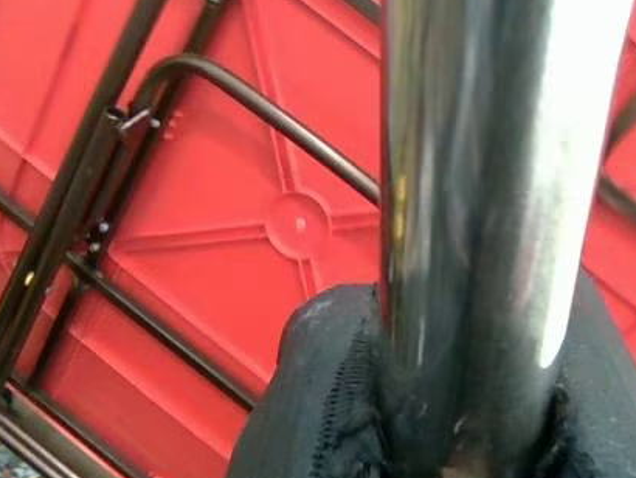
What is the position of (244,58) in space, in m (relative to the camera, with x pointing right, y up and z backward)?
(-0.063, 0.158, -0.566)

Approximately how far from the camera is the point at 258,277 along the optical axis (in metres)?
0.629

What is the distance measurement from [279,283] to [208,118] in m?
0.168

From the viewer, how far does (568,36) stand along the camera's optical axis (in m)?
0.062

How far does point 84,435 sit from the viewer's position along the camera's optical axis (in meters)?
0.791

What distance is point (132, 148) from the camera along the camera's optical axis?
0.605 metres

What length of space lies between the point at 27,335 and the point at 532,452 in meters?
0.737

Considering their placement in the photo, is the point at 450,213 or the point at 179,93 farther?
the point at 179,93

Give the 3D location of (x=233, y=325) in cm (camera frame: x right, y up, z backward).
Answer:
(-8.6, -8.9, -65.8)

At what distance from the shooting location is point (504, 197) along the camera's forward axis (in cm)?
7.0

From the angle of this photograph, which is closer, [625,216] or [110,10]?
[625,216]

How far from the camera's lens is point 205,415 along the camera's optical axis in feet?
2.332

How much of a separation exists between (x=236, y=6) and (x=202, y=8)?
0.094ft

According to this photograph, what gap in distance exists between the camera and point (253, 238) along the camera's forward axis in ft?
2.027

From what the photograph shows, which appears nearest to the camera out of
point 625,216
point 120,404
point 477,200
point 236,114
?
point 477,200

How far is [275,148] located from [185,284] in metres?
0.184

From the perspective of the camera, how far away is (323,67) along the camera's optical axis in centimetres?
54.3

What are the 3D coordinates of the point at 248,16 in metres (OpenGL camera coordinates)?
(-0.058, 0.190, -0.553)

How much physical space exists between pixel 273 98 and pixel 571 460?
527mm

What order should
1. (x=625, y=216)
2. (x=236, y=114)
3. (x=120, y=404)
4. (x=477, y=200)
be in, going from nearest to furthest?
(x=477, y=200) < (x=625, y=216) < (x=236, y=114) < (x=120, y=404)

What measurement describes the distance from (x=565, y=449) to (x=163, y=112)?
57.8 cm

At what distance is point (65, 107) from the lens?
65.8 cm
